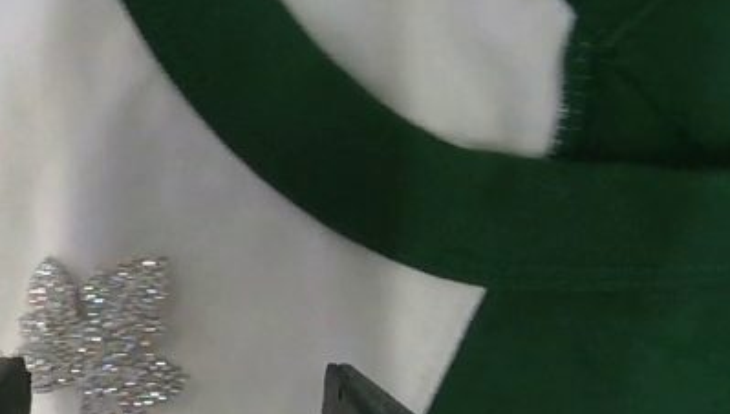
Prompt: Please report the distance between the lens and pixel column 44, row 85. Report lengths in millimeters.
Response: 146mm

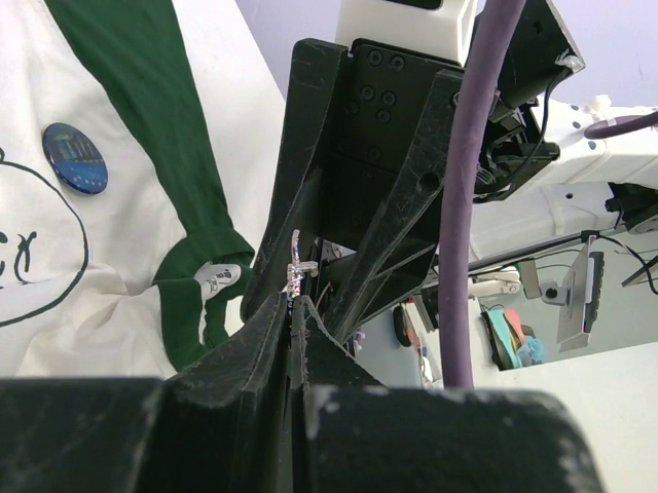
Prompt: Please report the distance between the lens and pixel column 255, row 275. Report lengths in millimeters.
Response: 183mm

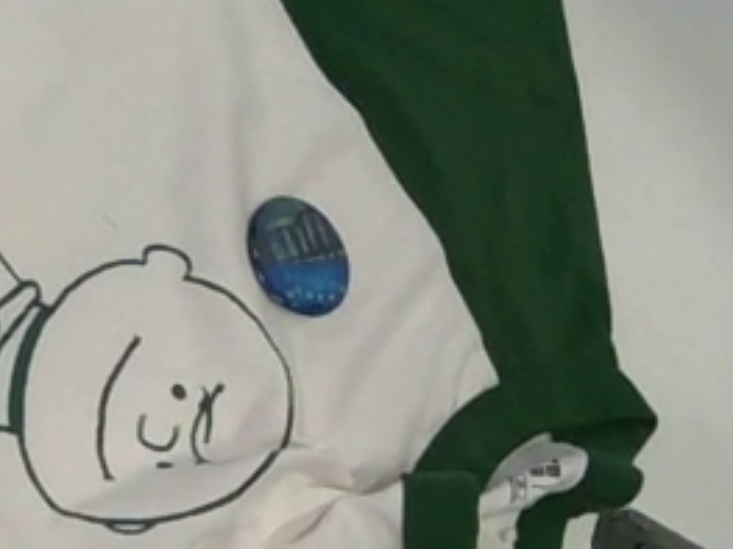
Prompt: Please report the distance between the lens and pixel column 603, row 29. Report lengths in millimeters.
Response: 577mm

